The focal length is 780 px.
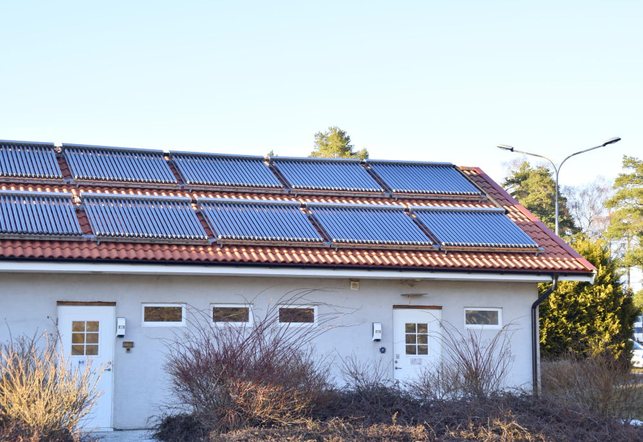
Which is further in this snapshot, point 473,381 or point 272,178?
point 272,178

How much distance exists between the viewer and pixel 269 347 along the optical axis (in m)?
10.6

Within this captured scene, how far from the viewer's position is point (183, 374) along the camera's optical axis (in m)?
10.4

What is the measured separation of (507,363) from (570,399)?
2.65 meters

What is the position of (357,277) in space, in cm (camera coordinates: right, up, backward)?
(67, -105, -1445)

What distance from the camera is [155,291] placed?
13.7 meters

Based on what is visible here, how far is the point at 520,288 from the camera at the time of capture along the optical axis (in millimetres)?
15461

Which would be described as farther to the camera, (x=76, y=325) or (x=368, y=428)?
(x=76, y=325)

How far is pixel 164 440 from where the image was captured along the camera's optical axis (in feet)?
36.1

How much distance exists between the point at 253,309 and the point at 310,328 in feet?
3.71

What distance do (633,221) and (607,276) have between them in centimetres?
2852

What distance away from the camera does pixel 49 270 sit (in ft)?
41.9

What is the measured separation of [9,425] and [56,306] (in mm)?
4244

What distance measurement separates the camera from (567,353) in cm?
1958

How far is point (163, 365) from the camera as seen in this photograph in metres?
13.4

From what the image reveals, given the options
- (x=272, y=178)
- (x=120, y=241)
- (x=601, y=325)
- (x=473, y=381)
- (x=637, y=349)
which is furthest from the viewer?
(x=637, y=349)

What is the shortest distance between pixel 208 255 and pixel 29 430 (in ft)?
16.5

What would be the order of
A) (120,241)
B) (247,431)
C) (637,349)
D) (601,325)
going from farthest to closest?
1. (637,349)
2. (601,325)
3. (120,241)
4. (247,431)

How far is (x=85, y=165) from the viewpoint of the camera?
15.9m

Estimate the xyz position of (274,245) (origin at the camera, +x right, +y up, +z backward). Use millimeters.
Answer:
(-848, -444, -14203)

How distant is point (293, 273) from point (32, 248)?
4.39 meters

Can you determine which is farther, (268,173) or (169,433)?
(268,173)

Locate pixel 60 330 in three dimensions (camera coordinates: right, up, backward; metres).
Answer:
(-4.41, -1.85, -13.18)
